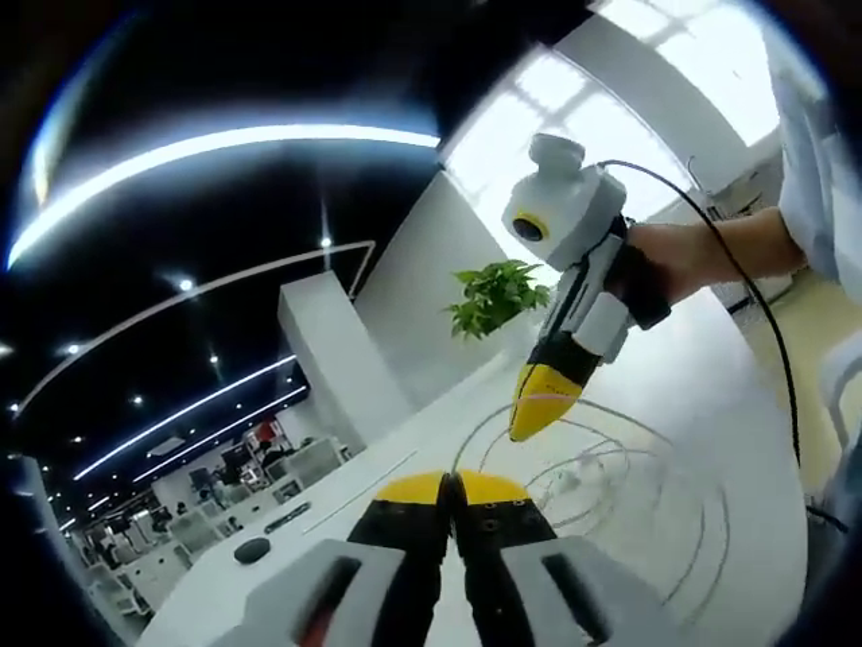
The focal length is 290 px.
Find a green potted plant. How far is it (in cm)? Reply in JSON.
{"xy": [499, 290], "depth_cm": 91.5}
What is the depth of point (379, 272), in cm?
377.8
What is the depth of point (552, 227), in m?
0.163
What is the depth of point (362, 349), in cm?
297.3
